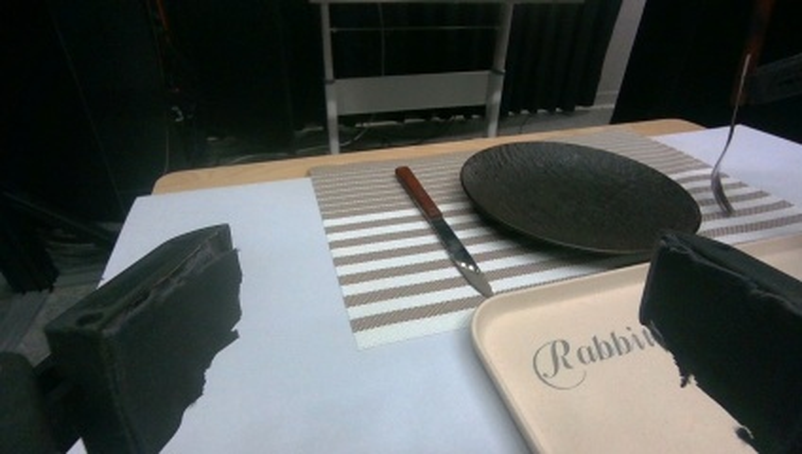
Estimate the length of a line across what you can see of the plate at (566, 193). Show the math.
True size ≈ 20.2 cm
Edges: (463, 171), (699, 223)
Size in pixels = √((699 − 463)² + (223 − 171)²) = 242 px
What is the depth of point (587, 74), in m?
2.542
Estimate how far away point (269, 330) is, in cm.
25.9
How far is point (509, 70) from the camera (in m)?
2.346
